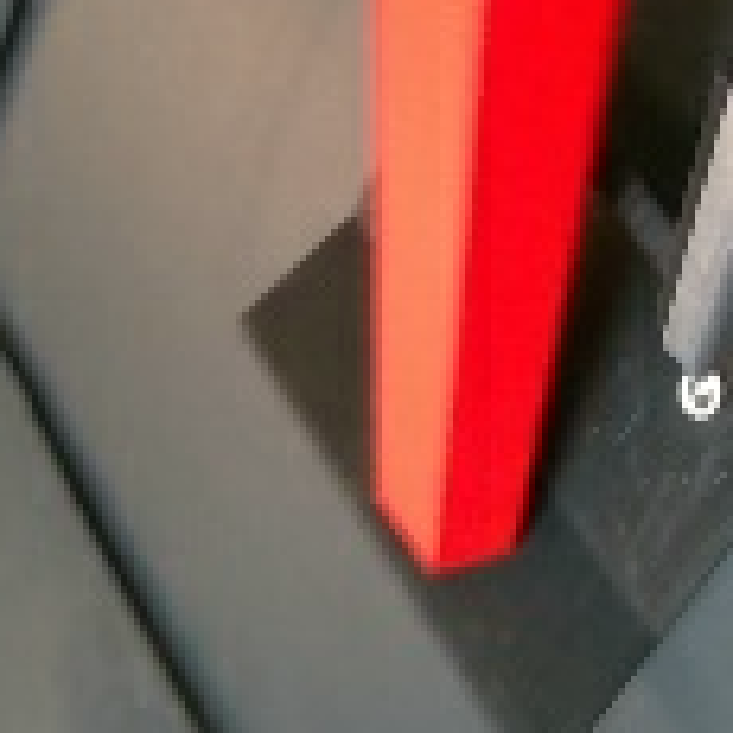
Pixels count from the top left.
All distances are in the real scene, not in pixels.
- measured distance point <296, 500> to point <251, 430>: 0.024 metres
- point <564, 181> distance from lens: 0.158 metres
- lens-to-point <117, 98> distance: 0.350 metres
- distance camera to point <124, 493>: 0.374 metres
- distance between point <564, 181> and point <277, 551>: 0.194 metres
- point-to-point distance point <117, 98>–point <124, 493>: 0.108 metres
